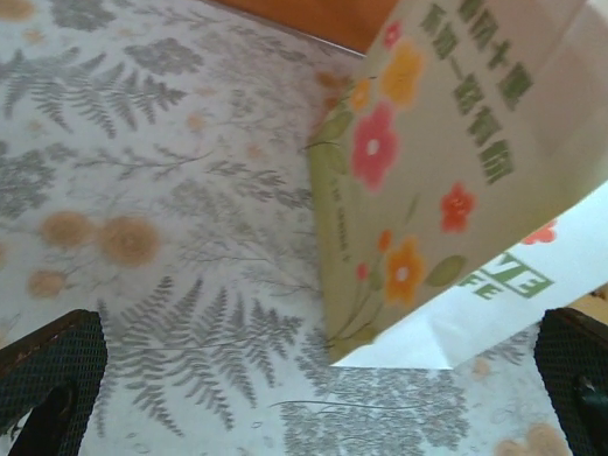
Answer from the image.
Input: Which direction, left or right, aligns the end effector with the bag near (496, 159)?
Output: right
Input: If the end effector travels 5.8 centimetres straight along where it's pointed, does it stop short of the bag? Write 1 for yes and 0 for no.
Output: 1
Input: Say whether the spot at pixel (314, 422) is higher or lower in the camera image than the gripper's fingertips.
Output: lower
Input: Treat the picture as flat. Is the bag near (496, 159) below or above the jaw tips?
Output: above
